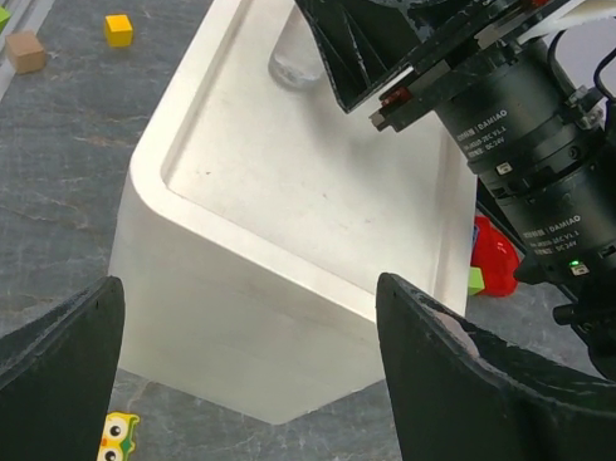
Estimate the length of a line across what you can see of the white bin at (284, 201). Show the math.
Physical span ≈ 19.3 cm
Edge pixels: (155, 114), (466, 276)
Span in the image = √((466 − 155)² + (276 − 114)²) = 351 px
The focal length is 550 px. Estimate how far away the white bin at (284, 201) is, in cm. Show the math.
Distance from the camera = focal length × physical span ÷ span in the image = 550 × 19.3 ÷ 351 = 30.2 cm
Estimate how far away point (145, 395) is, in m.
0.47
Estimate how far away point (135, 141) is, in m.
0.58
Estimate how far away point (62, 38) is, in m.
0.62
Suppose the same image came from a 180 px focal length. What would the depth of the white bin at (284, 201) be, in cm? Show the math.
Distance from the camera = focal length × physical span ÷ span in the image = 180 × 19.3 ÷ 351 = 9.9 cm
